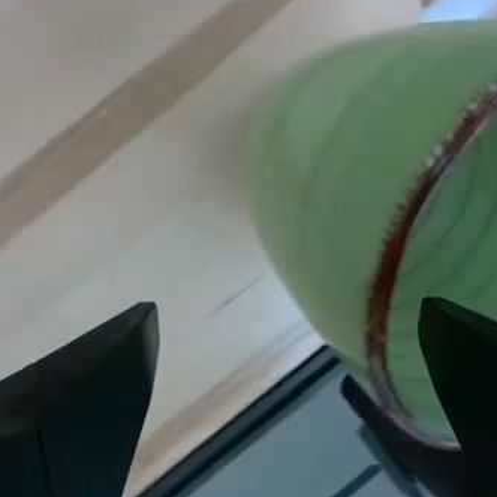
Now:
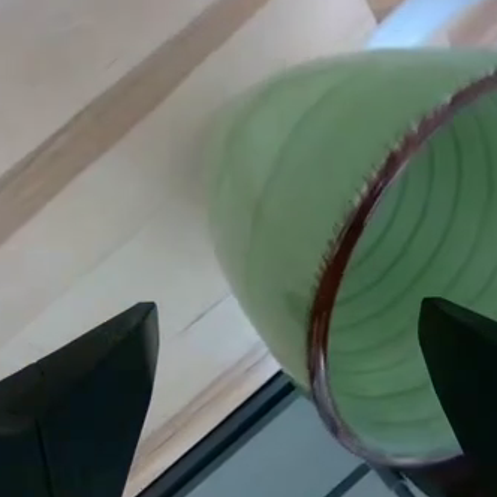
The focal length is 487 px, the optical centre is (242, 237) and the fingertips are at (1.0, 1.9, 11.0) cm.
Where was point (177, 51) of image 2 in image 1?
[217, 30]
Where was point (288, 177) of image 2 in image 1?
[347, 149]
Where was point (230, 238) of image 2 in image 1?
[279, 216]
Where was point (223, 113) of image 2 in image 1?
[268, 90]
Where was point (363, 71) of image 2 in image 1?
[425, 39]
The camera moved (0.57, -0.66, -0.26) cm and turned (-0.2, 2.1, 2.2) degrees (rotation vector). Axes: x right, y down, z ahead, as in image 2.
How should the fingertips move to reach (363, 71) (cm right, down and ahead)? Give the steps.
Match in image 1: (425, 39)
Lens distortion: small
Without the rotation = (425, 39) rotated by (0.2, -2.1, -2.2) degrees = (398, 33)
Parallax in y = 33 − 71 = -38 px
Pixels from centre = 33 − 237 = -204 px
Depth = (focal length × move down − pixels from centre × move ahead) / parallax = (487 × (-0.66) − (-204) × (-0.26)) / (-38) = (-321.42 − 53.04) / (-38) = -374.46 / (-38) = 9.9 cm
Right of the camera = (x − centre x) × depth / focal length = (363 − 242) × 9.9 / 487 = 2.5 cm
Down from the camera = (y − centre y) × depth / focal length = (71 − 237) × 9.9 / 487 = -3.4 cm
From the fingertips = (right, down, depth) − fingertips = (2.5, -3.4, 9.9) − (1.0, 1.9, 11.0) = (1.5, -5.3, -1.1) cm
Between the fingers? no
